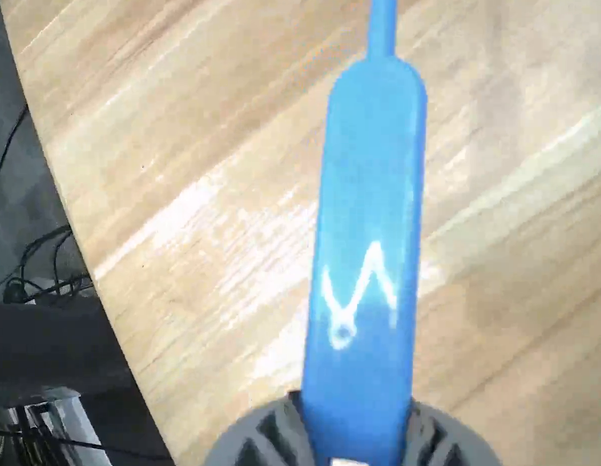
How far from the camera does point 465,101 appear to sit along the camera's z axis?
0.221m

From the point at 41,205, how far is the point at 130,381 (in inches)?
31.47

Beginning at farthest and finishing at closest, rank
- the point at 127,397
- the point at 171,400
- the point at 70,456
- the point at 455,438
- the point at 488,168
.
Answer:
the point at 127,397, the point at 70,456, the point at 171,400, the point at 488,168, the point at 455,438

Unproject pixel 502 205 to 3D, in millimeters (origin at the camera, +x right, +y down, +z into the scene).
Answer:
(88, -13, 208)

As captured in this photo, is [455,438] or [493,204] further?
[493,204]

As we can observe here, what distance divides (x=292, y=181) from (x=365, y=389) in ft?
0.497

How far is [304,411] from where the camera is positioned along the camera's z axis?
10.7 centimetres

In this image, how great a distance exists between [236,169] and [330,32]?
0.277ft

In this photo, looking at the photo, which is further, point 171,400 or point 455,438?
point 171,400

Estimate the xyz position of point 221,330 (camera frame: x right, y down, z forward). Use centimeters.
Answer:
(-4.0, 4.7, 24.1)

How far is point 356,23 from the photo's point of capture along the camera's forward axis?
245mm

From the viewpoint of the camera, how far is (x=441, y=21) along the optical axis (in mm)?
231

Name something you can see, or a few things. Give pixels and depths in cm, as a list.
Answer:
- handle (368,225): 11.1 cm

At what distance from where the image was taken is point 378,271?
108 mm

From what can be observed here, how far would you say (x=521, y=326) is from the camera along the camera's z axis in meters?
0.197

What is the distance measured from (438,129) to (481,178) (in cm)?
3.0

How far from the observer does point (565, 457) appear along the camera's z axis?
182 mm

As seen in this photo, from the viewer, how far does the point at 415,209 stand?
11.0 cm
